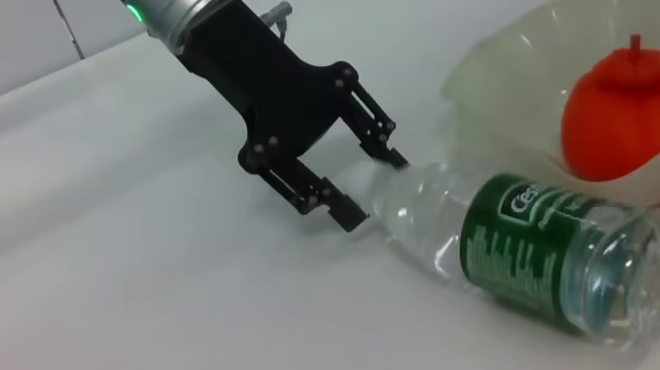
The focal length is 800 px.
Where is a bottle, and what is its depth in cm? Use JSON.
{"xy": [591, 263], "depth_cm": 34.5}
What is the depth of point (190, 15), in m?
0.437
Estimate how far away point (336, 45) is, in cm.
74.7
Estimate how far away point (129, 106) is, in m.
0.761
